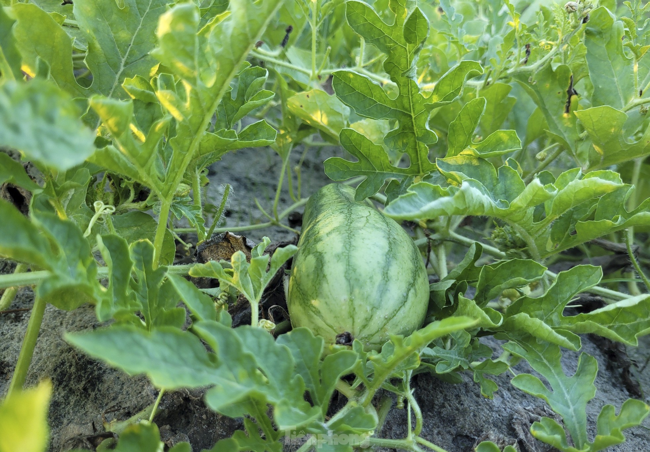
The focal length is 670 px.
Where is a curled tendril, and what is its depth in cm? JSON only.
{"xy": [98, 213], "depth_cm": 70.2}
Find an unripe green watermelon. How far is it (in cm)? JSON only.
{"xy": [355, 273], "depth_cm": 72.5}
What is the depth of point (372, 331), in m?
0.71
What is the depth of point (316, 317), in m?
0.72
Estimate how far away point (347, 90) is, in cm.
81.4
